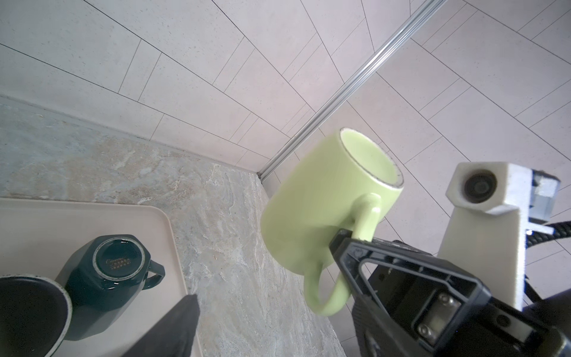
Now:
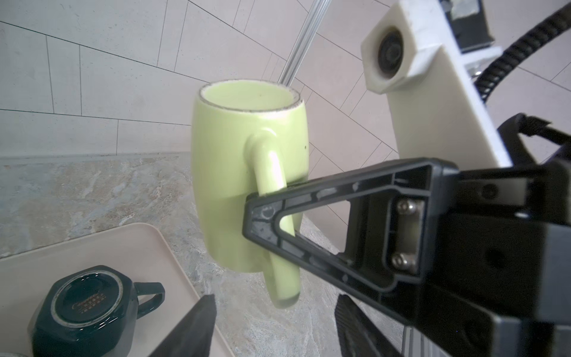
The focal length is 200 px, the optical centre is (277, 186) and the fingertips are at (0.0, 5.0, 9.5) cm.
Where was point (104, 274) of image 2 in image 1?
[134, 243]
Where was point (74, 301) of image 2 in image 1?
[109, 257]
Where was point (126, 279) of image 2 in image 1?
[148, 254]
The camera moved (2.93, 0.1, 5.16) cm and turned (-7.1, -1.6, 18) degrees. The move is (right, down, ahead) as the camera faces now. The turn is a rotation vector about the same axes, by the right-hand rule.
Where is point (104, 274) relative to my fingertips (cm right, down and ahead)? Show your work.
In image 1: (134, 243)
Lens distortion: small
With the camera's turn undone = (134, 243) rotated by (7.1, 1.6, -18) degrees = (167, 254)
Parallax in x = 167 - 104 = 63 px
Pixels from centre = 167 - 277 = -110 px
Depth = (focal length × move right - pixels from centre × move ahead) / parallax = (200 × 2.93 - (-110) × 5.16) / 63 = (586 - (-567.6)) / 63 = 1153.6 / 63 = 18.3 cm
Right of the camera ≈ -15.9 cm
Down from the camera ≈ 7.5 cm
From the fingertips = (right, down, depth) - fingertips = (-15.9, 7.5, 18.3) - (0.0, 5.0, 9.5) = (-15.9, 2.5, 8.8) cm
Between the fingers? no
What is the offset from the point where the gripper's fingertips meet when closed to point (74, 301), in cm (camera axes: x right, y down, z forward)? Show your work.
In image 1: (109, 257)
Lens distortion: small
With the camera's turn undone = (109, 257) rotated by (7.1, 1.6, -18) degrees = (150, 273)
Parallax in x = 150 - 74 = 76 px
Pixels from centre = 150 - 277 = -127 px
Depth = (focal length × move right - pixels from centre × move ahead) / parallax = (200 × 2.93 - (-127) × 5.16) / 76 = (586 - (-655.32)) / 76 = 1241.32 / 76 = 16.3 cm
Right of the camera ≈ -16.6 cm
Down from the camera ≈ 8.7 cm
From the fingertips = (right, down, depth) - fingertips = (-16.6, 8.7, 16.3) - (0.0, 5.0, 9.5) = (-16.6, 3.7, 6.8) cm
Between the fingers? no
